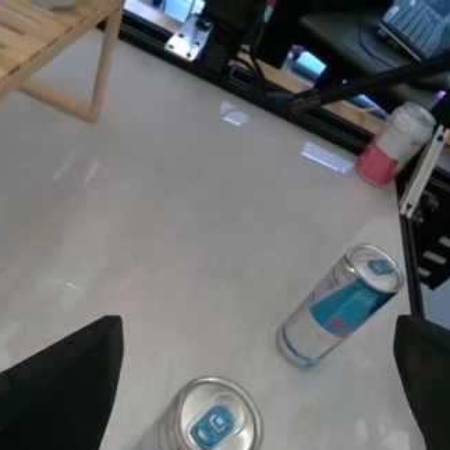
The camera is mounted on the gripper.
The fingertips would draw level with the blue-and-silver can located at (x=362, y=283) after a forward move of 9.1 inches.
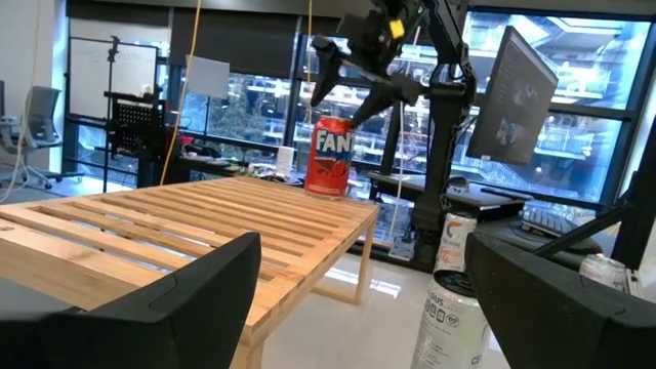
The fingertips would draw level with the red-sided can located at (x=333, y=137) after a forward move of 15.4 inches.
